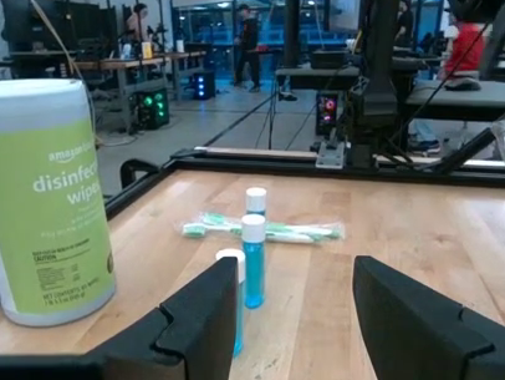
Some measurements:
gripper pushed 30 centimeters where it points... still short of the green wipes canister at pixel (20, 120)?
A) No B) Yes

A

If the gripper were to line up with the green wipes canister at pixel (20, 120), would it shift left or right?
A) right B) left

B

